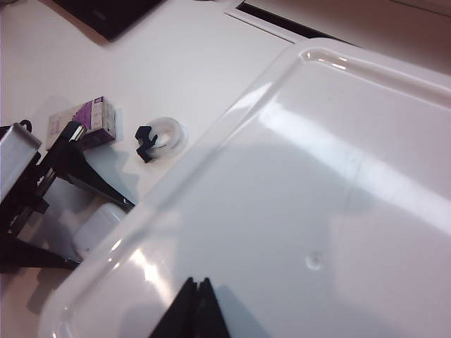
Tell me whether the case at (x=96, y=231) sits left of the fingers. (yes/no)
yes

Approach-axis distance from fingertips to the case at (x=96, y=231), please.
roughly 0.166m

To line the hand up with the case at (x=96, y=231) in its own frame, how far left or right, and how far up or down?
left: 0.122m, down: 0.130m

